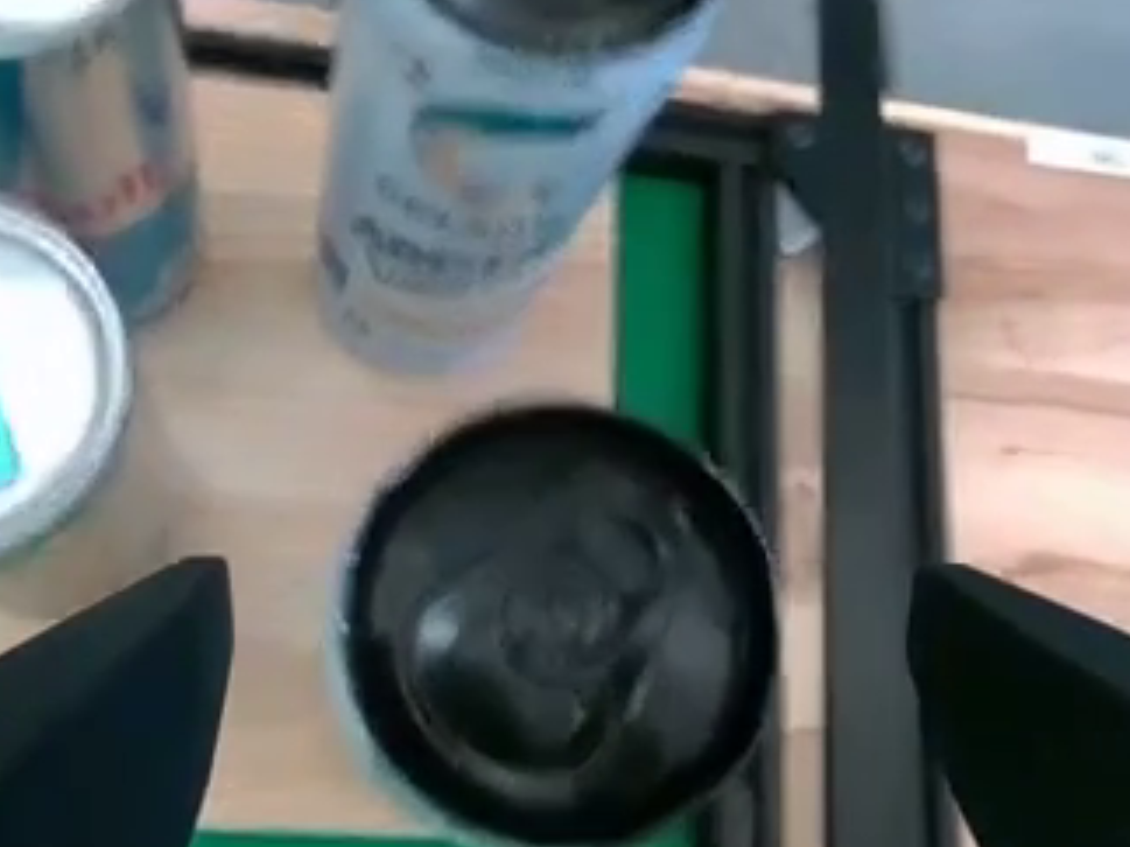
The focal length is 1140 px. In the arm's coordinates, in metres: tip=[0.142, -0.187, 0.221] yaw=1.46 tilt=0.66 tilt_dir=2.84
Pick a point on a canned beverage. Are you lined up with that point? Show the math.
Canned beverage: pixel (558, 621)
Spot straight below the gripper: (529, 634)
Gap right in the image ≈ 0.003 m
Gap up in the image ≈ 0.001 m
Image right, in the arm's axes = (cos(yaw), sin(yaw)) = (cos(1.46), sin(1.46)) = (0.111, 0.994)
Image up, in the arm's axes = (-sin(yaw), cos(yaw)) = (-0.994, 0.111)
Move = gap right * image right + gap up * image up = 0.003 * (0.111, 0.994) + 0.001 * (-0.994, 0.111) = (-0.001, 0.003) m
Target = tip + move = (0.142, -0.187) + (-0.001, 0.003) = (0.141, -0.184) m
Distance to move = sqrt((-0.001)^2 + 0.003^2) = 0.003 m
Lined up (within 0.02 m)? 0.003 < 0.02, so yes
